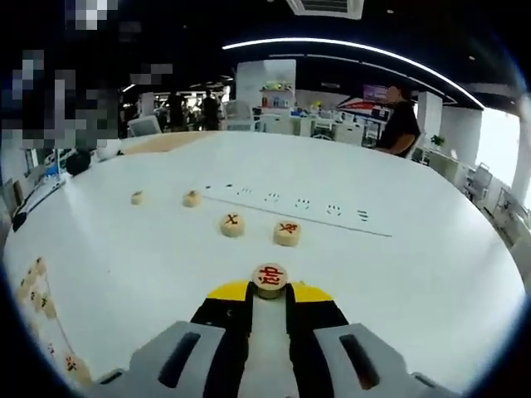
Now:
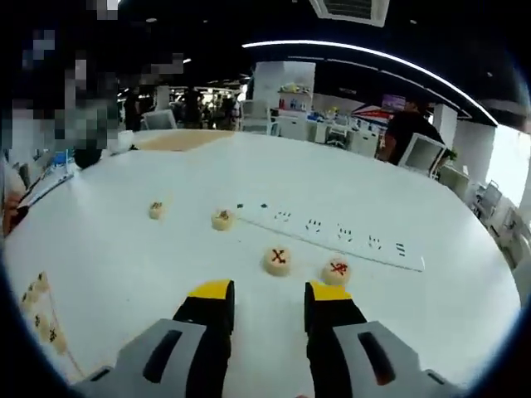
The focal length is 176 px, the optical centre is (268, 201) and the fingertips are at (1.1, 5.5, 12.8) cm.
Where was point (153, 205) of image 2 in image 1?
[135, 194]
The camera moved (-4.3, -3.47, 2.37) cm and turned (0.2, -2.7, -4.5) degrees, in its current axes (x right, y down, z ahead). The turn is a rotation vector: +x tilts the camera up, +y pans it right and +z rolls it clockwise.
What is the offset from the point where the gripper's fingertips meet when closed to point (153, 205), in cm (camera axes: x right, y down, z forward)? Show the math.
In image 1: (135, 194)
Lens distortion: too large to triangulate
Depth by eye ~ 21.5 cm
Right of the camera ~ -16.5 cm
Down from the camera ~ 0.6 cm
From the fingertips = (right, down, depth) - fingertips = (-16.5, 0.6, 21.5) - (1.1, 5.5, 12.8) = (-17.6, -4.9, 8.7) cm
Between the fingers? no
